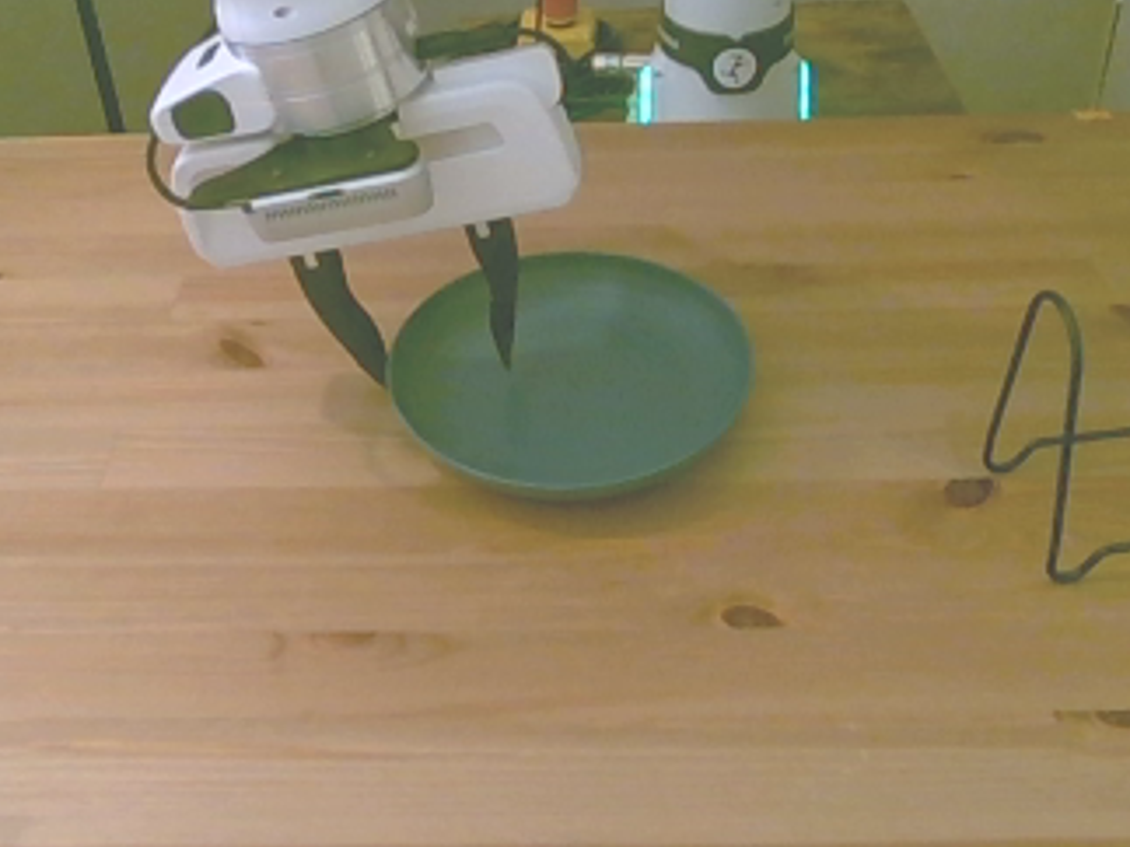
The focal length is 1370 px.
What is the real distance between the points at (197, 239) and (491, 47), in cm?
18.3
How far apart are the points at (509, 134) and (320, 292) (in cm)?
14.5
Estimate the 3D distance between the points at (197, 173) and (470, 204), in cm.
13.4
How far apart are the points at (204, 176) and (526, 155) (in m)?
0.16
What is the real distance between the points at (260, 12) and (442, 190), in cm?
12.8
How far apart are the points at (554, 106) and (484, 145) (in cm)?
3.9
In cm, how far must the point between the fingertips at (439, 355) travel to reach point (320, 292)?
7.7
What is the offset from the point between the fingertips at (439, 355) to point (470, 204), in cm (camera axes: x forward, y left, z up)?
-7.9, -2.0, 8.1
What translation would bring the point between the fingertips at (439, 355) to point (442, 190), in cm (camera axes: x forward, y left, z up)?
-8.2, -0.7, 8.8
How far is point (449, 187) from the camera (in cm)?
66.4
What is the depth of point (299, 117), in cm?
62.0
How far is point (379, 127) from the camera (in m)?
0.64
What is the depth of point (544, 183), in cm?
65.9
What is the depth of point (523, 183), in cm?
66.0
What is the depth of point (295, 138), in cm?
65.2
